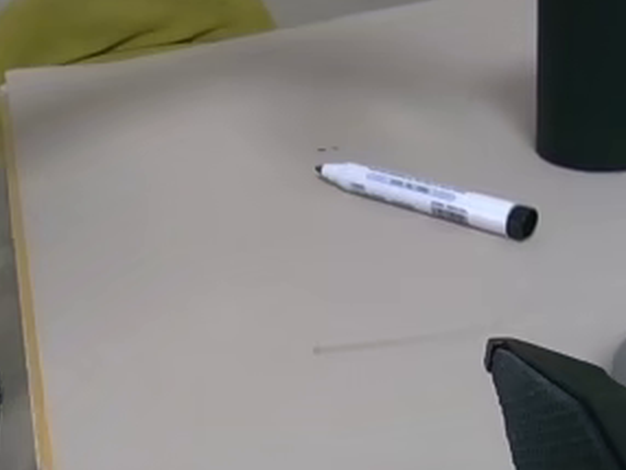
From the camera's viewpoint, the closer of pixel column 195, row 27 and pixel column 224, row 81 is pixel column 224, row 81.
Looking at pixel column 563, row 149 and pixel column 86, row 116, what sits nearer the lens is pixel column 563, row 149.
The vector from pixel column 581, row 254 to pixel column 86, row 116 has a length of 31.3 centimeters.
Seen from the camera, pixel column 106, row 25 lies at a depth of 98.6 centimeters.
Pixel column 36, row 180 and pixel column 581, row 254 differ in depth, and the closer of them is pixel column 581, row 254.
